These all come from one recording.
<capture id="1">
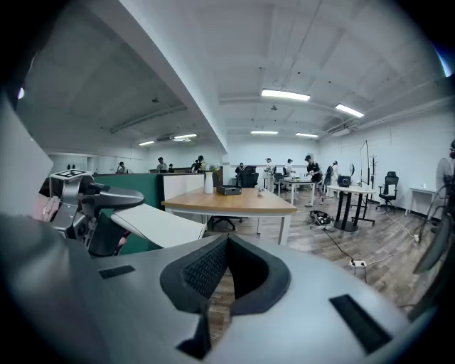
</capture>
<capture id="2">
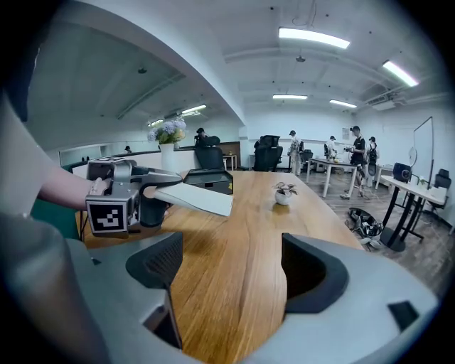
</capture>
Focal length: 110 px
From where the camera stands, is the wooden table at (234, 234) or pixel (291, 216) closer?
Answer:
The wooden table at (234, 234).
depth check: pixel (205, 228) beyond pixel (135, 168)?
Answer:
Yes.
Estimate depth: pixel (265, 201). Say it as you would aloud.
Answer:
Thirty-nine centimetres.
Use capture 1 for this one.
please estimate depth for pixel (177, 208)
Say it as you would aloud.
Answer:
One hundred seventeen centimetres.
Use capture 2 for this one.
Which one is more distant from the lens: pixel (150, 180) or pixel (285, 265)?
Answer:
Pixel (150, 180).
